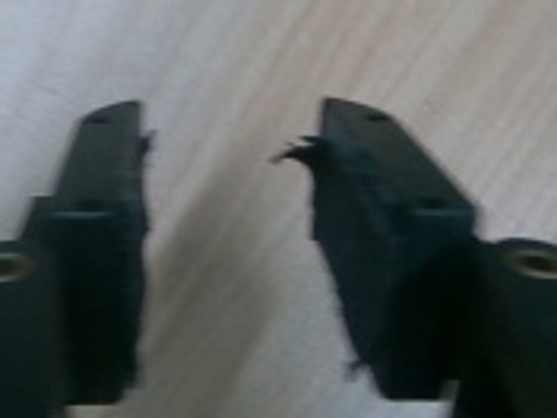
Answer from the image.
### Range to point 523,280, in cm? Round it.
~8 cm.

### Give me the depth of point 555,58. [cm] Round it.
~15 cm.

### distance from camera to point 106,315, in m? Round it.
~0.08 m.

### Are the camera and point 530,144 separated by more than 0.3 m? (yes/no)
No.

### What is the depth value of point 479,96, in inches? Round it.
~6 in.

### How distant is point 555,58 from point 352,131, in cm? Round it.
~7 cm.

